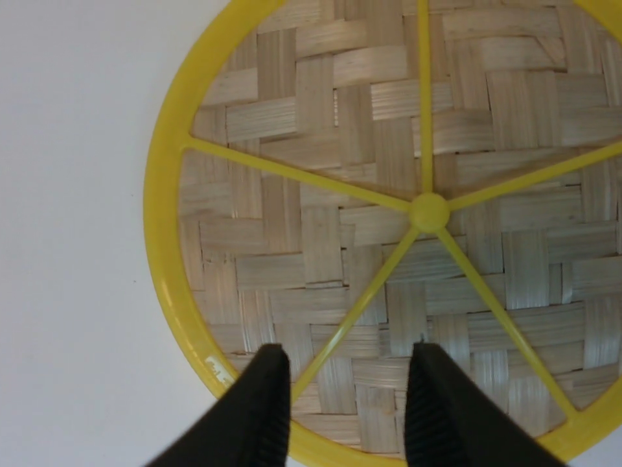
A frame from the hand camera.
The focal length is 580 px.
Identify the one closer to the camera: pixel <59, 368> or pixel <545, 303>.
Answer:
pixel <545, 303>
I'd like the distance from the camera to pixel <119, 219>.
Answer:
approximately 0.251 metres
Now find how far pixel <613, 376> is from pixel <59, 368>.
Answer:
approximately 0.225 metres
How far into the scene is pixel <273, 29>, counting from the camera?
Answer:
approximately 0.227 metres
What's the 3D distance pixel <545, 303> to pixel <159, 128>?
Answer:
approximately 0.162 metres
